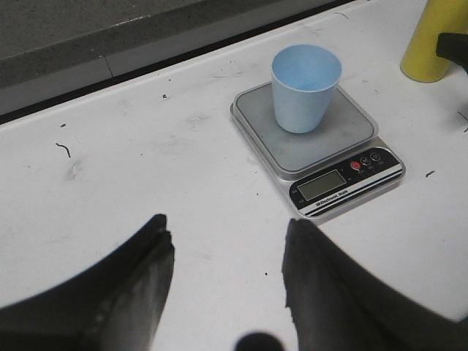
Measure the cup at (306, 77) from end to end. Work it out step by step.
Physical span: about 9.9 cm
Edge pixels: (306, 44), (306, 131)
Span in pixels = 131 - 44 = 87 px
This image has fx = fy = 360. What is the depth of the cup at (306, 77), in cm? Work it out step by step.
Depth = focal length * physical span / span in pixels = 360 * 9.9 / 87 = 41.0 cm
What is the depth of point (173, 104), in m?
0.527
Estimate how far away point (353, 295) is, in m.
0.076
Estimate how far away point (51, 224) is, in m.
0.420
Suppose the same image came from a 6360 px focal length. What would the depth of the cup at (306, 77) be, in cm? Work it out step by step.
Depth = focal length * physical span / span in pixels = 6360 * 9.9 / 87 = 723.7 cm
